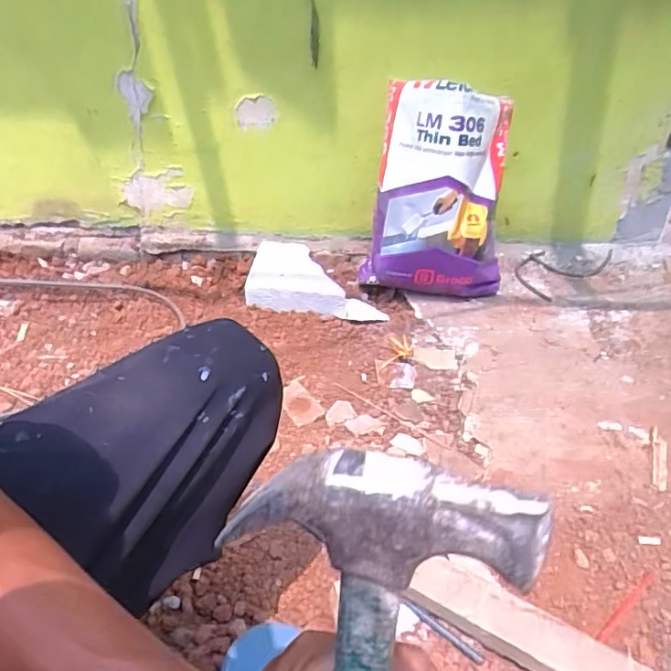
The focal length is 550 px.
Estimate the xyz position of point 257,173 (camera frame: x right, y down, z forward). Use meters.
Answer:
(-0.200, -0.415, 1.395)

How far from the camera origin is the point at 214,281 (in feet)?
4.698

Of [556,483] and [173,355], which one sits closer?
[173,355]

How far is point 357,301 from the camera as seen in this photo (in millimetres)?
1292

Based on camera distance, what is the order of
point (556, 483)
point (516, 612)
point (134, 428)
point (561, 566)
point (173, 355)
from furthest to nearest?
point (556, 483), point (561, 566), point (516, 612), point (173, 355), point (134, 428)

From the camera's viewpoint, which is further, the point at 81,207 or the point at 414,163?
the point at 81,207

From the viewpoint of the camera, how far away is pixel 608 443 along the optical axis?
924 millimetres

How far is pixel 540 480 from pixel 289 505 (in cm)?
79.1

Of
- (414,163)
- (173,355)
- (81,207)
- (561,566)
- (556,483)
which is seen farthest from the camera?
(81,207)

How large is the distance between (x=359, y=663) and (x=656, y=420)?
95.8 centimetres

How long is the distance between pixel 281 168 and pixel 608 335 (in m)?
0.866

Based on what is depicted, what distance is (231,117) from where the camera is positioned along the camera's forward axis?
51.11 inches

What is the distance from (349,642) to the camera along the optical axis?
0.182m

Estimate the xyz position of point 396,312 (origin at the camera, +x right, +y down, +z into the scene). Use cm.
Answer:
(14.2, -5.5, 127.6)

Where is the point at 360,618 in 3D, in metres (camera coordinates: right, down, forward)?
(0.008, 0.091, 0.176)

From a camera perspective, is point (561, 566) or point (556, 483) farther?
point (556, 483)

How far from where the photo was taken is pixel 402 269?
4.057 ft

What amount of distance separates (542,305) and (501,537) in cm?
119.9

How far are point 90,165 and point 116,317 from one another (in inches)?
17.42

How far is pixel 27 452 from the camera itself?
0.374 metres

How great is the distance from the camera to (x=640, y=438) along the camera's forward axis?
0.931 metres

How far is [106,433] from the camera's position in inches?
15.47

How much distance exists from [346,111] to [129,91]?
1.688 ft
